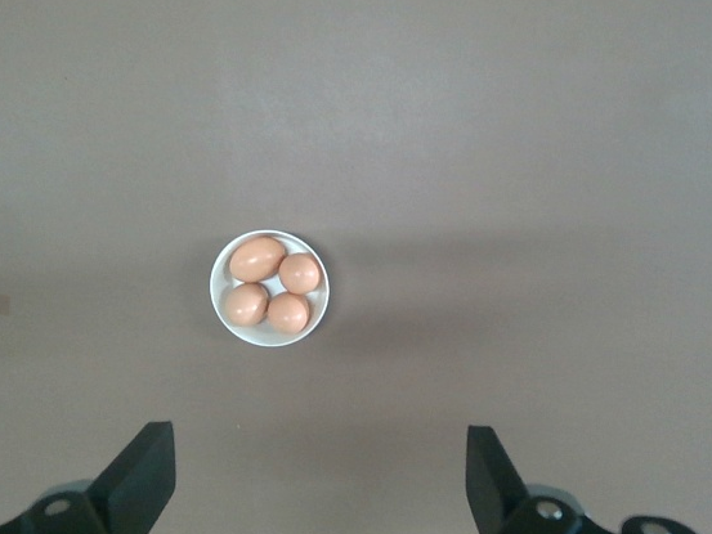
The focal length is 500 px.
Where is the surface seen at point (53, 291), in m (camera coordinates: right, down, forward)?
(-0.337, 0.027, 0.553)

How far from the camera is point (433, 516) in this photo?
1.912 ft

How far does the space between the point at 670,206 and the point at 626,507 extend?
34.5cm

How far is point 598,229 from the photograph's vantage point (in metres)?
0.524

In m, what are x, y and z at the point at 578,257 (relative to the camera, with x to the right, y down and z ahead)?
(0.238, -0.010, 0.530)

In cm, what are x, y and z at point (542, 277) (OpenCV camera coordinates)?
(20.1, 1.1, 53.4)

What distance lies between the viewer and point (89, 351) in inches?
22.19

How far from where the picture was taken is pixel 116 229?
53.9 cm

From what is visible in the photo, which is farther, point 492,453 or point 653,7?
point 653,7

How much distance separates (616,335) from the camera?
1.779 ft

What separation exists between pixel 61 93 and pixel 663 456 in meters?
0.769

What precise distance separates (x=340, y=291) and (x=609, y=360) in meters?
0.306

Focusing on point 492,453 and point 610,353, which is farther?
point 610,353

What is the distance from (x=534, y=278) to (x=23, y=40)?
59.2cm

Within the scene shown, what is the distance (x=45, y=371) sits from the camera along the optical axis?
1.868 feet

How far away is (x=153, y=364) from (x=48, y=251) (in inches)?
6.68

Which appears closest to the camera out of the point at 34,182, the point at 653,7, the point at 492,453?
the point at 492,453

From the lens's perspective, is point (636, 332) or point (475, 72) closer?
point (475, 72)

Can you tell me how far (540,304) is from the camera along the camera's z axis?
1.769ft

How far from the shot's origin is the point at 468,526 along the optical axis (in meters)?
0.582

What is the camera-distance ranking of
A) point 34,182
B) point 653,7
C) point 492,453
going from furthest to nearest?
point 34,182, point 653,7, point 492,453

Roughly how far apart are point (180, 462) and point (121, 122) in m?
0.387

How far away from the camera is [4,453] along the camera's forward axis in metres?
0.588
